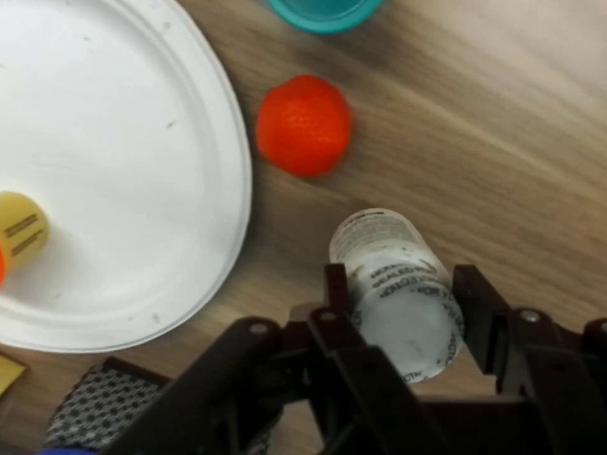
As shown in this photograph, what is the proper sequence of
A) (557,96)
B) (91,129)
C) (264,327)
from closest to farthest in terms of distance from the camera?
(264,327) → (557,96) → (91,129)

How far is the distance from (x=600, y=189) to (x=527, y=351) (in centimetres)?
18.0

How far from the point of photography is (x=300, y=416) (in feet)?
1.003

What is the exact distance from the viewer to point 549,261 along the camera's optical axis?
0.834ft

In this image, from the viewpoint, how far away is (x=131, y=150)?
250mm

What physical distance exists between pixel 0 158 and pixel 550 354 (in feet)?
0.904

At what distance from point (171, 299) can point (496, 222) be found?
0.605 ft

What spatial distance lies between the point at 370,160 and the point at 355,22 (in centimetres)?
8.5

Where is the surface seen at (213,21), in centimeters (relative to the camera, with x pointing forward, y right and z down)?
(22.6, -4.3, -9.9)

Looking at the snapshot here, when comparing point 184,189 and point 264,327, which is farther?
point 184,189

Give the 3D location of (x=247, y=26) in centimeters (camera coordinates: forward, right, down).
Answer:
(22.6, -2.7, -9.7)

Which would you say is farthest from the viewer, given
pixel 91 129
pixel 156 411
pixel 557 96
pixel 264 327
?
pixel 91 129

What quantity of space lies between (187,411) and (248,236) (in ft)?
0.576

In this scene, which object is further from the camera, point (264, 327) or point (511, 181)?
point (511, 181)

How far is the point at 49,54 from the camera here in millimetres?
235

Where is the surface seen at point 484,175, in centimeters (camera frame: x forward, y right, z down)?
(24.1, 9.5, -2.7)

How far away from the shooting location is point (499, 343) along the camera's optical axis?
0.129 metres

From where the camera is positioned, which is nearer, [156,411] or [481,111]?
[156,411]

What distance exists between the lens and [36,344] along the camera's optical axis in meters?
0.278

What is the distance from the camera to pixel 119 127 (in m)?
0.246

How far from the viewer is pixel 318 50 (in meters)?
0.227

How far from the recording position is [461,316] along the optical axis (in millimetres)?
152

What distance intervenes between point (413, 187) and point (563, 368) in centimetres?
16.0
